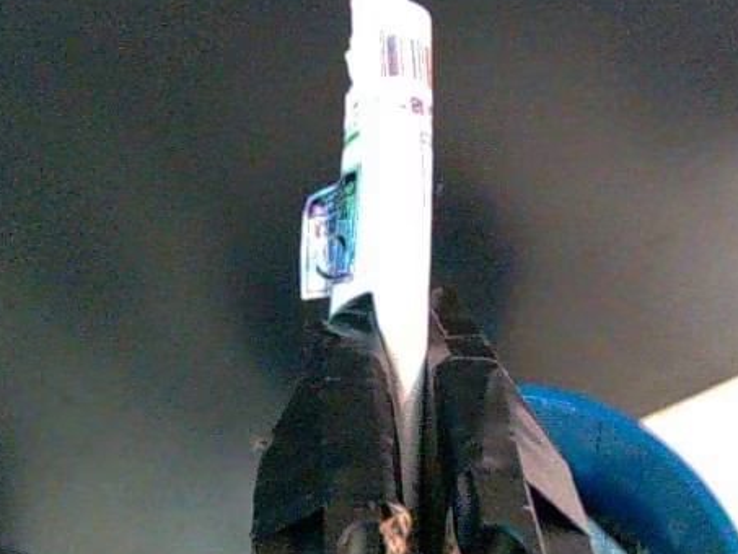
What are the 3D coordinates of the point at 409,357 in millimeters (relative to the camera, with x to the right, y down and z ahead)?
(5, 10, 88)

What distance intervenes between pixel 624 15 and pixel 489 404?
26.3cm

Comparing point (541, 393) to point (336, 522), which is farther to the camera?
point (541, 393)

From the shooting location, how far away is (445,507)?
0.07 m

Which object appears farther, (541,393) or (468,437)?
(541,393)

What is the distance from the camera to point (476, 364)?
8.2cm

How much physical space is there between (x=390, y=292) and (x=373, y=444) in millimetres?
25

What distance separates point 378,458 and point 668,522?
0.50m

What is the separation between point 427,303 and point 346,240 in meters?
0.01

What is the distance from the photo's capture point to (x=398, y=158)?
0.10 meters

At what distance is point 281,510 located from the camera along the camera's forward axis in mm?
68

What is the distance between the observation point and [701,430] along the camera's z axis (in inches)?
27.73

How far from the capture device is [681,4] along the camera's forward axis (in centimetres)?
29.3

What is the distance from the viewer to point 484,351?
87 mm

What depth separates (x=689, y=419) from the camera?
71.3 cm

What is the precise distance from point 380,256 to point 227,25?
0.17 meters

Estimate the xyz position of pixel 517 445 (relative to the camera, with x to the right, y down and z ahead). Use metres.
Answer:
(0.016, 0.018, 0.072)

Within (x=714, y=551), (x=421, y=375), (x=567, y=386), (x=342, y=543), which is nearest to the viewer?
(x=342, y=543)

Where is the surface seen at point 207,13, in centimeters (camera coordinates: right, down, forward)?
(-5.6, -9.2, 22.1)

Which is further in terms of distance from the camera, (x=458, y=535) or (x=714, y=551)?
(x=714, y=551)

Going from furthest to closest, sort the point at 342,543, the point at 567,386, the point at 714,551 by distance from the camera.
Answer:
1. the point at 567,386
2. the point at 714,551
3. the point at 342,543

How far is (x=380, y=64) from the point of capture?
9.7cm

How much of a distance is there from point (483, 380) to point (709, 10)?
0.30m
